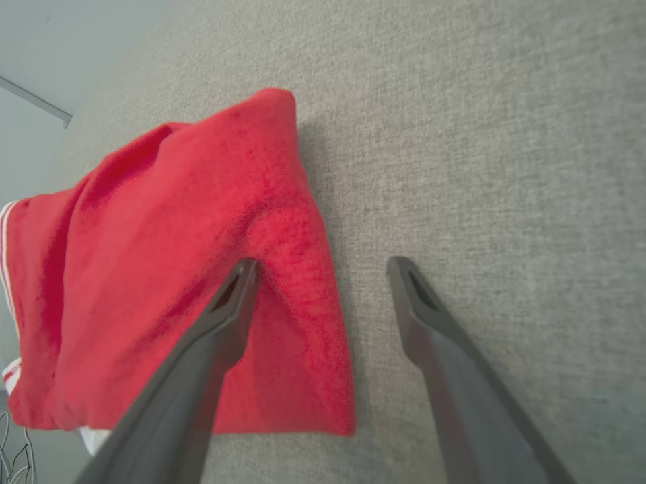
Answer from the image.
Can you tell how far the surface at column 324, row 183 is from the camera (cm)? Format: JSON Answer: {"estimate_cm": 11.7}
Compute the depth of the surface at column 3, row 22 in camera coordinates. [cm] Format: JSON Answer: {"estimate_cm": 74.7}
Relative to the camera, is the surface at column 553, row 263 nearer than the surface at column 82, row 333? Format: JSON Answer: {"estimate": true}
Does the surface at column 644, row 300 appear closer to the camera than the surface at column 360, row 165 in this picture? Format: JSON Answer: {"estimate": true}
Tell me how far into the scene the surface at column 214, row 347 sits, measured from the camera. [cm] Format: JSON Answer: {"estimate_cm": 7.2}
